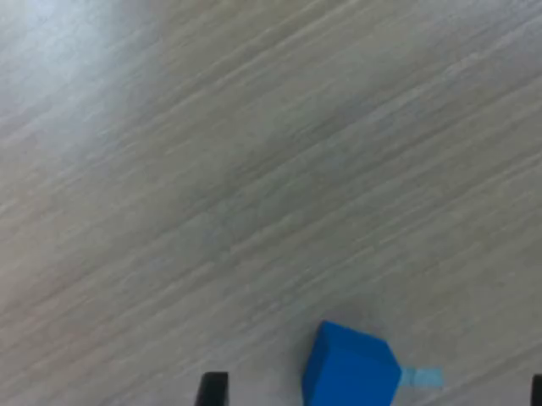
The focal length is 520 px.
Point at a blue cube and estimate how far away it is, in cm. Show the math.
Position in the image: (352, 368)
Endpoints: (308, 361), (395, 388)
Apparent size = √((395 − 308)² + (388 − 361)²) = 91 px
Physical size ≈ 3.2 cm
Distance from the camera = focal length × physical size ÷ apparent size = 520 × 3.2 ÷ 91 = 18.3 cm
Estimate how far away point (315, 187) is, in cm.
18.6
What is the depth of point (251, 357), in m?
0.194
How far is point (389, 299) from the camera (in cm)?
19.1
